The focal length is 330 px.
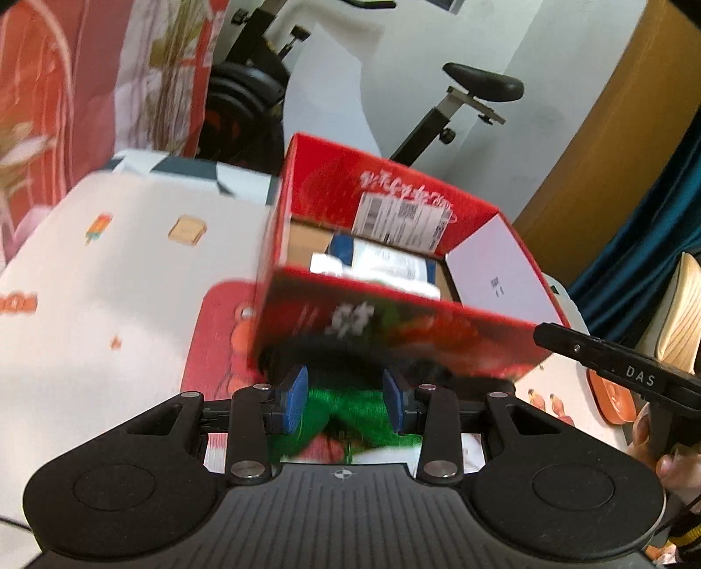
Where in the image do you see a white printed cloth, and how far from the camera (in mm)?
(110, 272), 269 mm

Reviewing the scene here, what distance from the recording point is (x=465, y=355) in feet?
0.89

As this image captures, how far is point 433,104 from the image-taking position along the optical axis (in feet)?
3.32

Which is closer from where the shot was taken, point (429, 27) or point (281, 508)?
point (281, 508)

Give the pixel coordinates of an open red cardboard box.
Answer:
[307, 184]

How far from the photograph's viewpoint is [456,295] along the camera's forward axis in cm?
44.0

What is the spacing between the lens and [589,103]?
52.6 centimetres

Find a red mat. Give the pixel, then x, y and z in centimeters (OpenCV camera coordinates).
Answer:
(215, 346), at (-11.4, 4.5, 27.1)

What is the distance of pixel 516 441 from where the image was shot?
0.205 feet

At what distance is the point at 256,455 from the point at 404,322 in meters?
0.18

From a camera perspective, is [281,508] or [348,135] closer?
[281,508]

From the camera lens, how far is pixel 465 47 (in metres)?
0.85

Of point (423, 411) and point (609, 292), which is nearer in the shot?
point (423, 411)

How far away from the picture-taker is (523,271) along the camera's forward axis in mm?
356

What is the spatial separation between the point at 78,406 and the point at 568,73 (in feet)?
3.83

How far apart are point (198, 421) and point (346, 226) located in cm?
36.7

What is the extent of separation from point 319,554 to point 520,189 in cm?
94.6

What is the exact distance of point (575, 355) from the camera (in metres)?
0.17

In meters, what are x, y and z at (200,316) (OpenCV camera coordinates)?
(-0.135, 0.020, 0.284)

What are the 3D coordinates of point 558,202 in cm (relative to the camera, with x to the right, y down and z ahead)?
(52.8, -22.7, 66.1)
